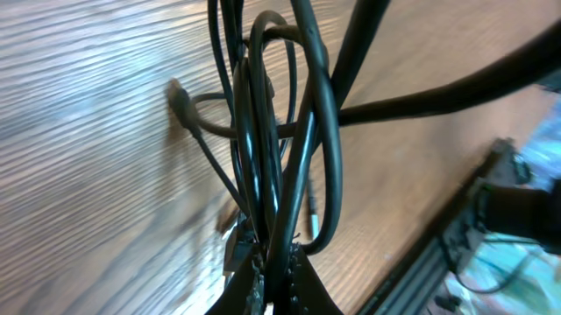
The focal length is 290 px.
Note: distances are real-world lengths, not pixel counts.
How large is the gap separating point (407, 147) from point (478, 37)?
248 mm

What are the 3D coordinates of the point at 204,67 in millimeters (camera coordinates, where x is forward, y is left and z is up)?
(218, 59, 69)

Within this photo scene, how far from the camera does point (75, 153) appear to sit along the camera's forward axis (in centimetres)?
17.6

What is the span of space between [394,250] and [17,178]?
34.2cm

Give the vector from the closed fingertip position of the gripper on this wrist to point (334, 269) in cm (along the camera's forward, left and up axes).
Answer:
(18.8, -5.4, -7.7)

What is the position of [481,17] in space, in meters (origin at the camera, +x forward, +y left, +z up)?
(0.441, -0.314, 0.220)

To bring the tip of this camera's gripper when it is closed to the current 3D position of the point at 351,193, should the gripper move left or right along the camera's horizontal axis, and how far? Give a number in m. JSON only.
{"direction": "right", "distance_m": 0.073}

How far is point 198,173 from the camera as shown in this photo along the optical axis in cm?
21.5

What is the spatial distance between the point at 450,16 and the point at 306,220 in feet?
1.18

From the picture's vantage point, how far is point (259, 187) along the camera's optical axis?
9.0 cm

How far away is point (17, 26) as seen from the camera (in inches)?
6.42

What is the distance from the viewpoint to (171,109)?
0.674 feet

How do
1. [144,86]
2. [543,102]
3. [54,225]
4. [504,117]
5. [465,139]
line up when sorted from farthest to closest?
[543,102] → [504,117] → [465,139] → [144,86] → [54,225]

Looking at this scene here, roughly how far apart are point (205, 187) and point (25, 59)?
0.13m

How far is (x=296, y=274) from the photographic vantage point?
72 mm

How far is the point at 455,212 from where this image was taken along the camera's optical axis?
1.185 ft

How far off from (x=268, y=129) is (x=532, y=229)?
36.3cm

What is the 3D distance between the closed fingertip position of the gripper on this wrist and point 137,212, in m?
0.14

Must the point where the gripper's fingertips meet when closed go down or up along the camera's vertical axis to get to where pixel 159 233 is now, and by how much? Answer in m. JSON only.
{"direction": "down", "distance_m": 0.020}

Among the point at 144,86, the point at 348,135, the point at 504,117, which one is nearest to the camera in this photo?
the point at 144,86

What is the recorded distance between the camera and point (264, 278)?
7.5cm

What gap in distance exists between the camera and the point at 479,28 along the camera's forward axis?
1.431 ft

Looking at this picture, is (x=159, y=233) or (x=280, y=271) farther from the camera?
(x=159, y=233)

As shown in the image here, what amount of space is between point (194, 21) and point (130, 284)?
7.65 inches

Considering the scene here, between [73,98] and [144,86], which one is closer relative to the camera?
[73,98]

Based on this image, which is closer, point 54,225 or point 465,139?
point 54,225

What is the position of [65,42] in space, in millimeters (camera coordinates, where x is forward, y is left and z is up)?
(174, 133, 72)
